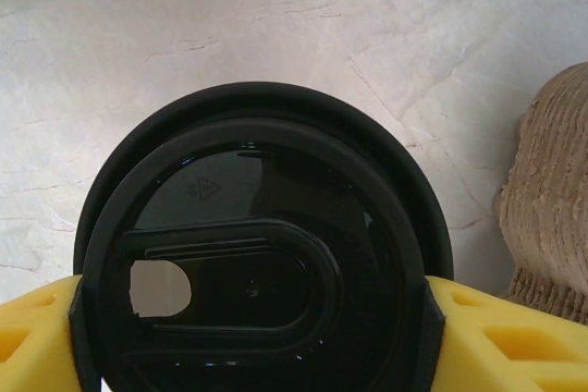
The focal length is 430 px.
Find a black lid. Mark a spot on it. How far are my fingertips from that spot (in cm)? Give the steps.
Where the fingertips would meet: pixel (254, 306), depth ≈ 9.3 cm
Black lid: pixel (260, 186), depth ≈ 9.0 cm
Forward = object depth - fingertip depth = 9.0 - 9.3 = -0.3 cm
Right of the fingertips ≈ 0.1 cm
Down from the fingertips ≈ -2.6 cm
Straight-line distance = √(forward² + right² + down²) = √((-0.3)² + 0.1² + (-2.6)²) = 2.6 cm
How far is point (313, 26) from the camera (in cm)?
22.4
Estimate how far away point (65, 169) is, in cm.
21.9
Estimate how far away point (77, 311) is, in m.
0.079
